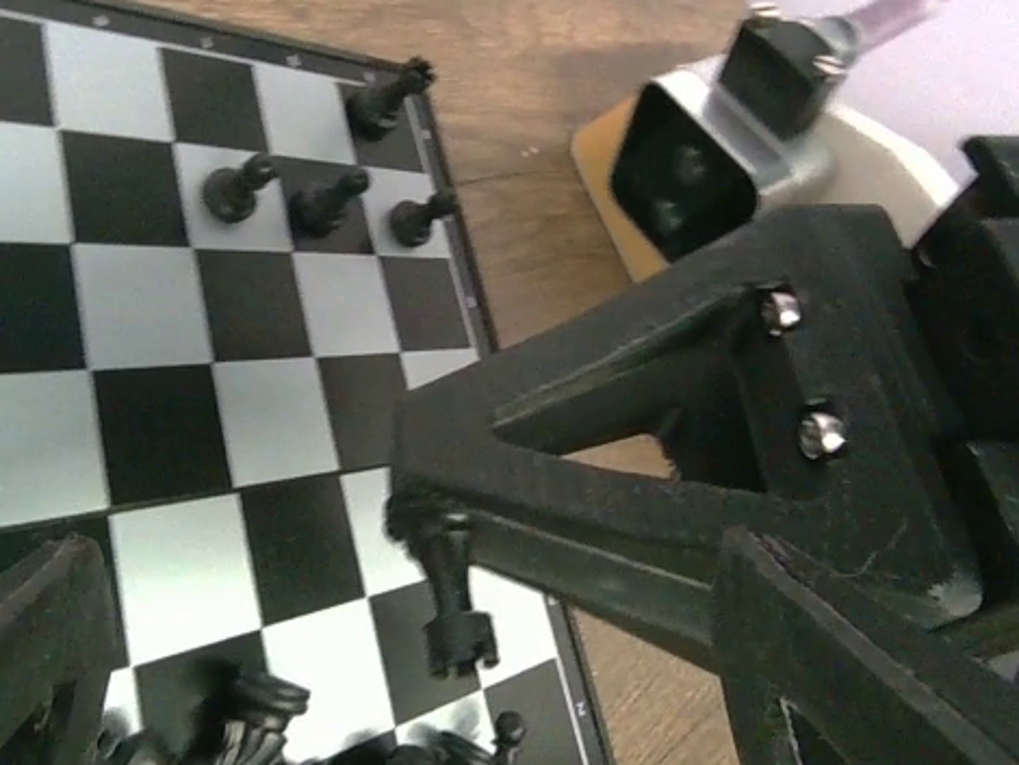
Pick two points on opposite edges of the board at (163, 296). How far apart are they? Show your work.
Actual size ≈ 18.6 cm
Edge pixels: (140, 724), (178, 18)
Size in pixels = √((178 − 140)² + (724 − 18)²) = 707 px
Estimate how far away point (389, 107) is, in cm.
28.1
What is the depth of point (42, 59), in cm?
21.8
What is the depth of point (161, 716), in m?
0.177
